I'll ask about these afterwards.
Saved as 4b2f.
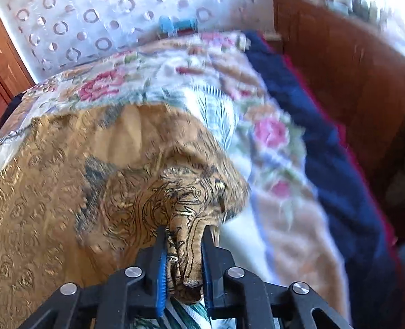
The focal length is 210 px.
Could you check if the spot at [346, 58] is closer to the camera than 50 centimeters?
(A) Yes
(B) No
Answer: B
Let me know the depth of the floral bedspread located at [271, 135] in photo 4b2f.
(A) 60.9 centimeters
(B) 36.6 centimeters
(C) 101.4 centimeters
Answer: A
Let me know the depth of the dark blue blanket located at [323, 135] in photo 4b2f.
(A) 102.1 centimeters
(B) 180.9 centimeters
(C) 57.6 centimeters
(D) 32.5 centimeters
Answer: C
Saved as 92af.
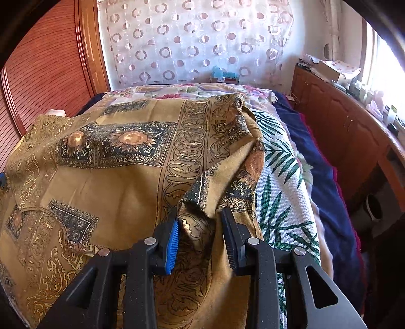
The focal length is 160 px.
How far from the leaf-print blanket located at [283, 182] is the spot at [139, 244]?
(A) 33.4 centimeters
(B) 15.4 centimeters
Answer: B
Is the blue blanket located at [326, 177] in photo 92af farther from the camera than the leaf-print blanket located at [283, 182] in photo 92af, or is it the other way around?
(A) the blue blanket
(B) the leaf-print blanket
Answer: A
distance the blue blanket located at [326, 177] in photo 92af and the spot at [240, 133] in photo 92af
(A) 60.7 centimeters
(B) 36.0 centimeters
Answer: A
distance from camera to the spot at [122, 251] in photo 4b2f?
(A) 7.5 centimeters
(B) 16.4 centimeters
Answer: B
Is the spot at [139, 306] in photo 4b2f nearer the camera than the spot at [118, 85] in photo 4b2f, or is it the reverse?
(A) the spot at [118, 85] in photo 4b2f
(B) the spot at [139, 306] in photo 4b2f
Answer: B
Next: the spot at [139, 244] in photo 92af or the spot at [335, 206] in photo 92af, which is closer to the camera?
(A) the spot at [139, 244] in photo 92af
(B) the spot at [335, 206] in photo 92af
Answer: A
